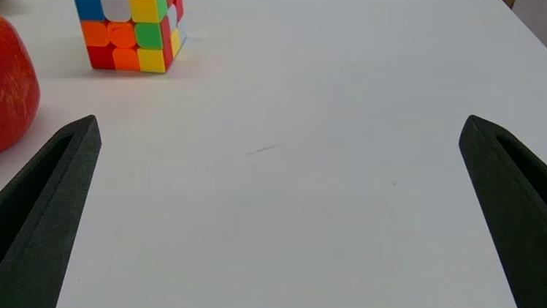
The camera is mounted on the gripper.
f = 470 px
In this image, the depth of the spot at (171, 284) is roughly 0.19 metres.
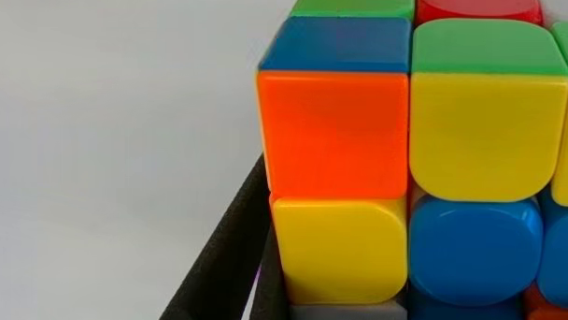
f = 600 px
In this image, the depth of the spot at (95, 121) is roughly 0.33 metres.
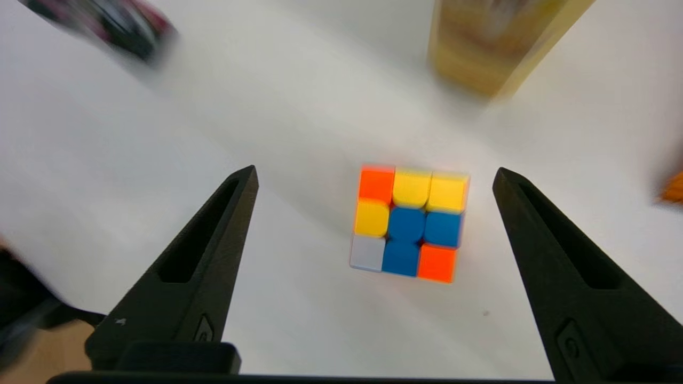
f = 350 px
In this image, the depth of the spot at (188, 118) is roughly 0.31 metres.
